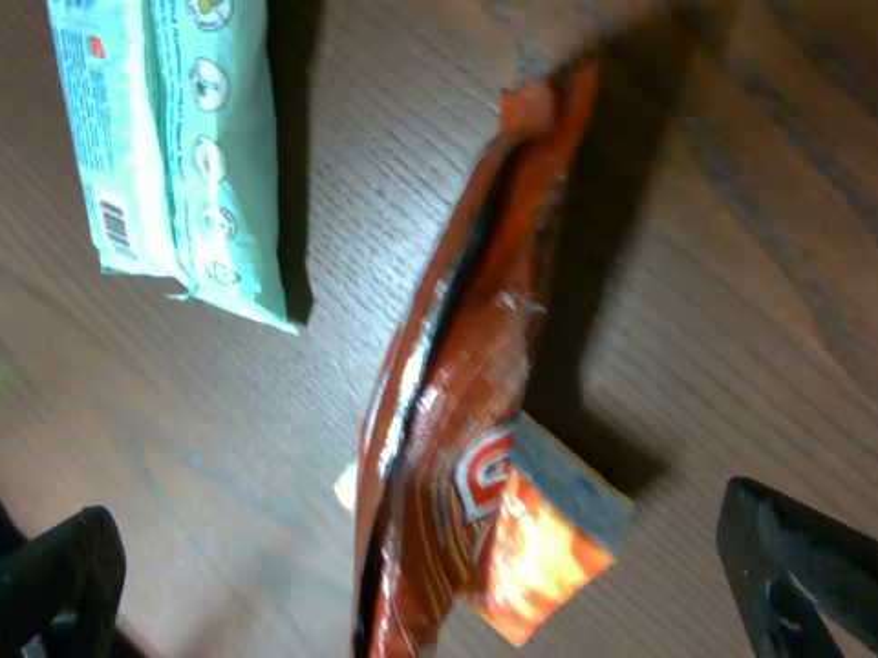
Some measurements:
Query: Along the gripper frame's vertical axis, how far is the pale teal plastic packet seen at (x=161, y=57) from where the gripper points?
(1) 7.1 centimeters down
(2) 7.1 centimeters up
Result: (2) 7.1 centimeters up
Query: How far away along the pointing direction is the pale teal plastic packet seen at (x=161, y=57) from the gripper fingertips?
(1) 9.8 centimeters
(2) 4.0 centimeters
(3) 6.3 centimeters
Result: (1) 9.8 centimeters
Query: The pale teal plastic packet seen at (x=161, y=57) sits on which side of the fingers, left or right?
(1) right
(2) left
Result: (2) left
